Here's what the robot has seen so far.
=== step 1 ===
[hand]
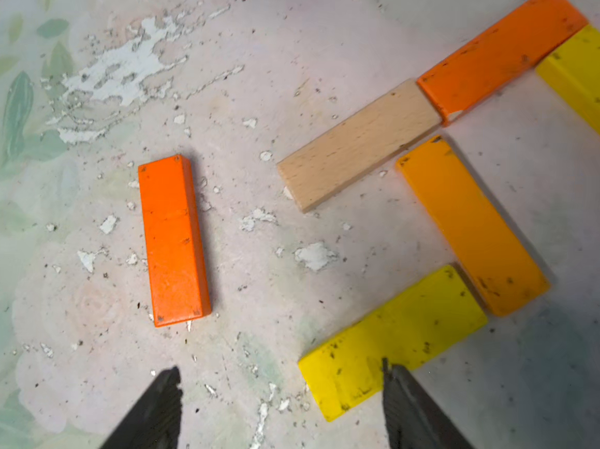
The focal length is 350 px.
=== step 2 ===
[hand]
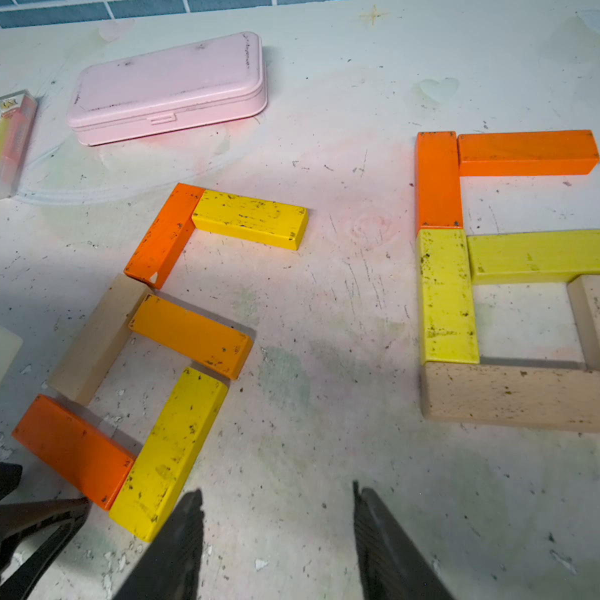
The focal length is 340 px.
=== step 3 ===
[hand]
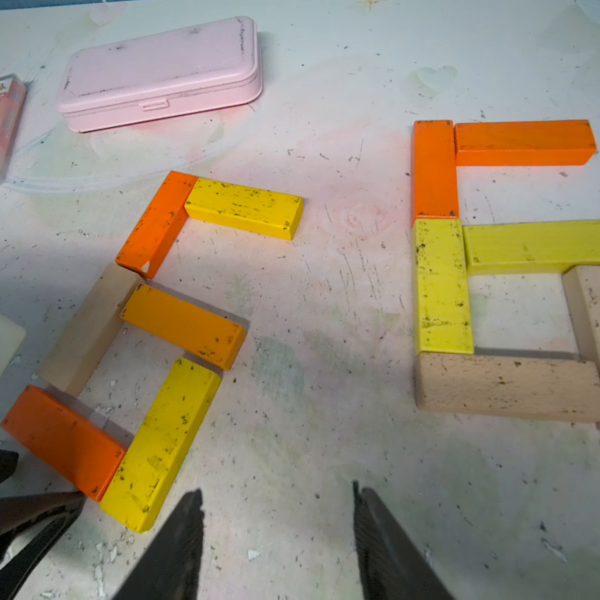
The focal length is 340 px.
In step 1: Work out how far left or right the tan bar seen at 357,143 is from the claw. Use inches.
right by 1.8
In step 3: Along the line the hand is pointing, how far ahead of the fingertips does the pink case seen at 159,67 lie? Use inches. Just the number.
12.5
